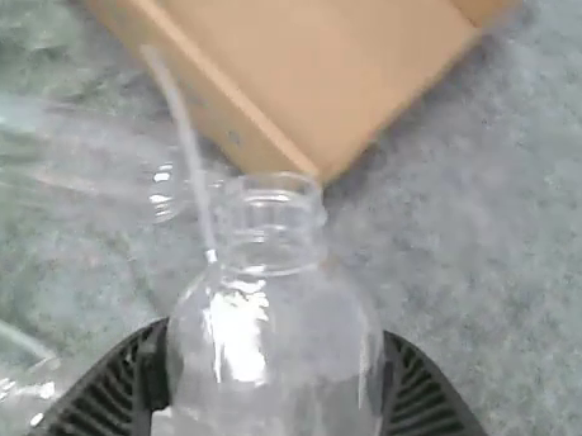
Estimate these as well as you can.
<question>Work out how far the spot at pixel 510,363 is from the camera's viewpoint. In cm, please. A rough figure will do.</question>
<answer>The depth is 27 cm.</answer>
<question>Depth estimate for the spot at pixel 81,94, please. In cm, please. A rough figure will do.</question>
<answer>Maybe 26 cm.</answer>
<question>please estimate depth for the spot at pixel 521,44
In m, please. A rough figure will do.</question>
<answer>Around 0.33 m.</answer>
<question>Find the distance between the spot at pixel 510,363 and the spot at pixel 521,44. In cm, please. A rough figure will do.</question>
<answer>Close to 17 cm.</answer>
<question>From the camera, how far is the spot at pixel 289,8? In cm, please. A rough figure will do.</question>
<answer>The spot at pixel 289,8 sits about 30 cm away.</answer>
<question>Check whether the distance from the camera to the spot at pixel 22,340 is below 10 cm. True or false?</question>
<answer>false</answer>
